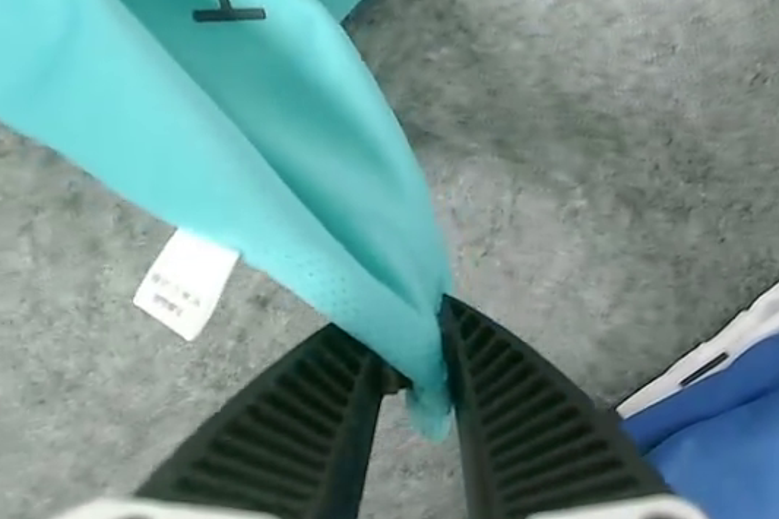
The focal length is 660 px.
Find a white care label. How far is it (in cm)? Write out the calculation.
Position in the image: (180, 290)
Edges: (154, 261), (219, 300)
Span in pixels = sqrt((219 - 154)**2 + (300 - 261)**2) = 76 px
Physical span ~ 2.3 cm
Depth = focal length * physical span / span in pixels = 660 * 2.3 / 76 = 20.0 cm
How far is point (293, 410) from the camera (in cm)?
9.7
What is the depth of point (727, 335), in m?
0.225
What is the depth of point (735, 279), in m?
0.230
